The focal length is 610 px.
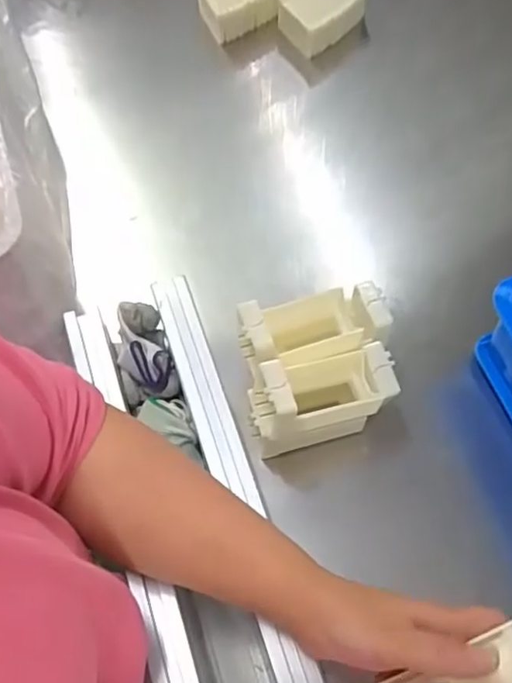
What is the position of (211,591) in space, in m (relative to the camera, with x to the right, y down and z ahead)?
(-0.026, 0.155, 0.348)

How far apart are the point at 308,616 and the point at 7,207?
16.87 inches

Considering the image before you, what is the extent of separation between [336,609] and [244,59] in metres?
0.854

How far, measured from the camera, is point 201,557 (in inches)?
13.14

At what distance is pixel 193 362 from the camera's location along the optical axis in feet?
1.582

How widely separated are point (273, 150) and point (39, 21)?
0.414 meters

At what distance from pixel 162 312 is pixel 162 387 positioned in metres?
0.061

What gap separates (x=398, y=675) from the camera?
0.301 m

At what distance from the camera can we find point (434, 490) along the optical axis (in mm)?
636

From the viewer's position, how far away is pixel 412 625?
294 mm

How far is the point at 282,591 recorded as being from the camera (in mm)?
316

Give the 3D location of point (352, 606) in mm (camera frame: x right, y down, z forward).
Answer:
(53, 146, 310)

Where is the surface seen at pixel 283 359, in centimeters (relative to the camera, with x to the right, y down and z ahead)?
(2.3, 2.2, 52.1)

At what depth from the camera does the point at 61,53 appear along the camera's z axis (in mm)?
1060

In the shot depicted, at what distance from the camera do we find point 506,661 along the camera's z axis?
11.43 inches

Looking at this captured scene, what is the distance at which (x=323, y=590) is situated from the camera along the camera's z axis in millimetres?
320
